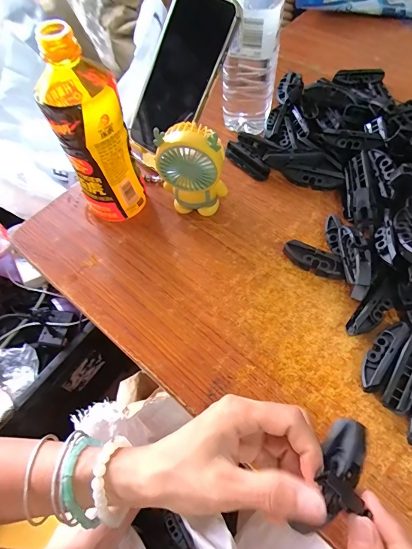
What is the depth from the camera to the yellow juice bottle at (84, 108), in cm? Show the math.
Opposite edges: (41, 22), (138, 213)
Real size across the view ≈ 22.0 cm
Size in pixels = √((138 - 41)² + (213 - 22)²) = 214 px
Focal length ≈ 340 px
Depth = focal length × real size / size in pixels = 340 × 22.0 / 214 = 35.0 cm
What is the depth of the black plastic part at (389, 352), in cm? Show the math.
Opposite edges: (404, 321), (362, 387)
Real size across the view ≈ 6.9 cm
Size in pixels = √((404 - 362)² + (387 - 321)²) = 78 px
Depth = focal length × real size / size in pixels = 340 × 6.9 / 78 = 30.1 cm
